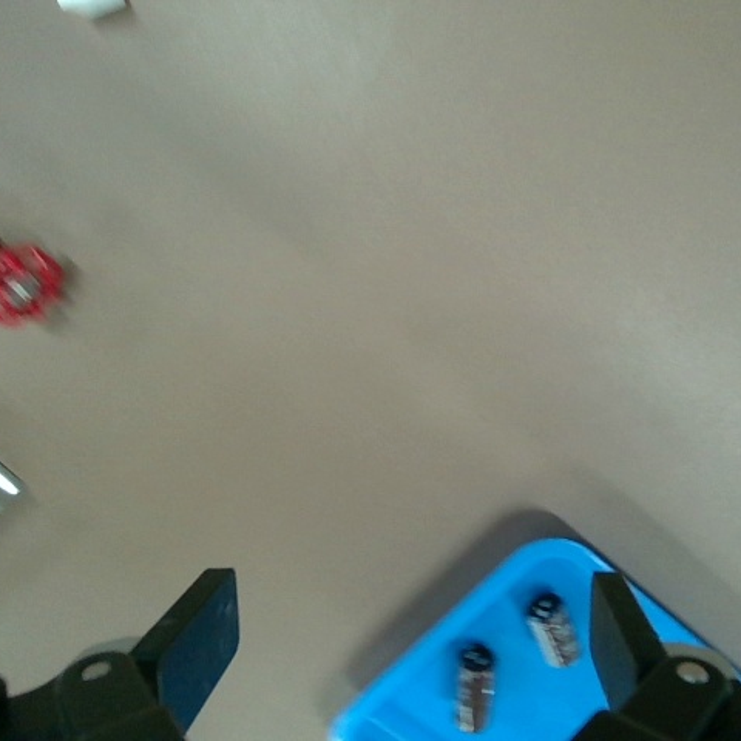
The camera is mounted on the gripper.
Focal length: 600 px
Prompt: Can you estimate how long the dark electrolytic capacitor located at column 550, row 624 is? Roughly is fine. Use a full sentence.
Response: The object referred to as the dark electrolytic capacitor located at column 550, row 624 is roughly 5cm long.

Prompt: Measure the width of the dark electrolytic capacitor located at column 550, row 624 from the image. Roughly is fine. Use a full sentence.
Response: Measured across, the dark electrolytic capacitor located at column 550, row 624 comes to 3cm.

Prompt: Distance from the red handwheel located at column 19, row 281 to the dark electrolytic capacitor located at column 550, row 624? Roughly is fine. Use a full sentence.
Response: Going straight from the dark electrolytic capacitor located at column 550, row 624 to the red handwheel located at column 19, row 281 covers 41cm.

